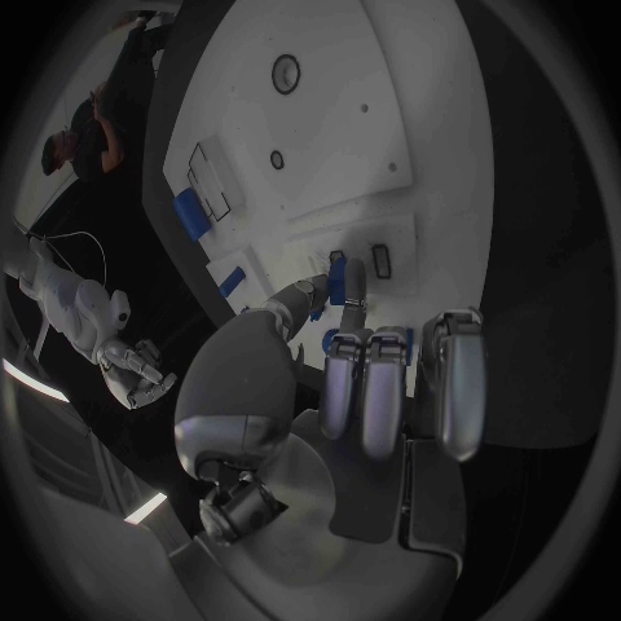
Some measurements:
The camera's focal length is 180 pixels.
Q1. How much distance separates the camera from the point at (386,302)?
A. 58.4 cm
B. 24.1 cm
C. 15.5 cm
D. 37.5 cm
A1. C.

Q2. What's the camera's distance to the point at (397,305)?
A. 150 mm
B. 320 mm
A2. A.

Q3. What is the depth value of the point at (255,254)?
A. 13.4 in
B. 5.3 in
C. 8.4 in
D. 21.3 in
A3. C.

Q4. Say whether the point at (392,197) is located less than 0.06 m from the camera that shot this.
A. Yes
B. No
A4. B.

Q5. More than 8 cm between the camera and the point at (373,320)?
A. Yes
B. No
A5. A.

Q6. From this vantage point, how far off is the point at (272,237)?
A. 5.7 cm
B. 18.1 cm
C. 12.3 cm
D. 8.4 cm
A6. B.

